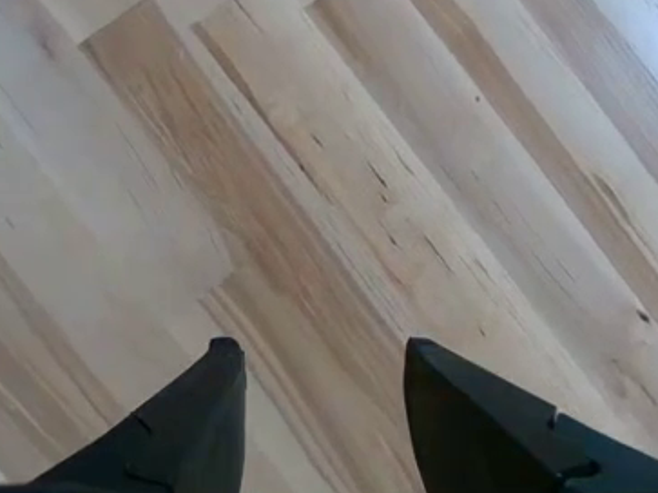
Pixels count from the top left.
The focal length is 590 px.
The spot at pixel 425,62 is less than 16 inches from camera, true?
Yes.

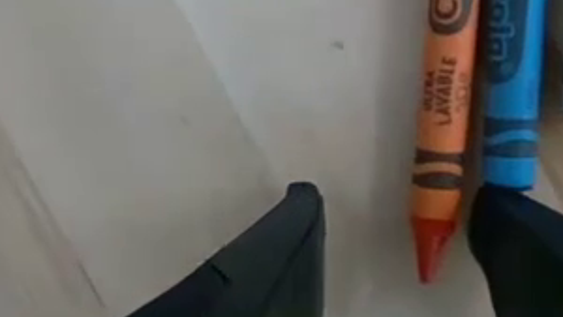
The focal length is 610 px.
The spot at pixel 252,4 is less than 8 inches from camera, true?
Yes.

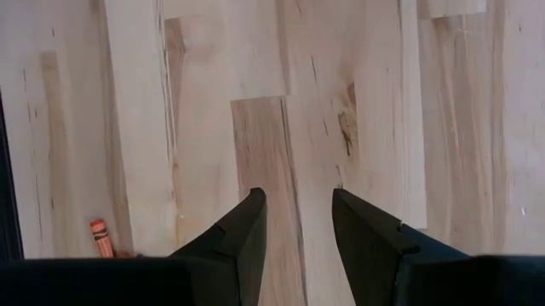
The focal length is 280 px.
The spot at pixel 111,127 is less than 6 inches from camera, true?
No.

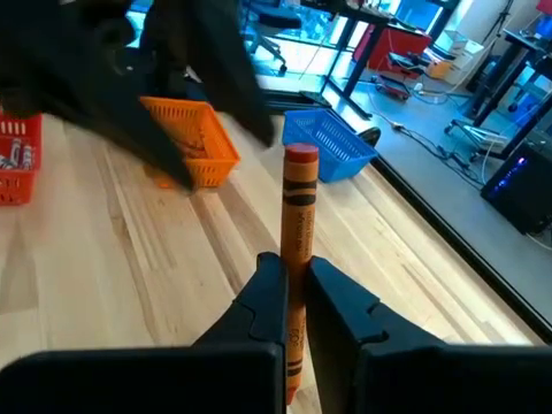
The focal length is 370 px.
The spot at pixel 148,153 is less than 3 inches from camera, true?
No.

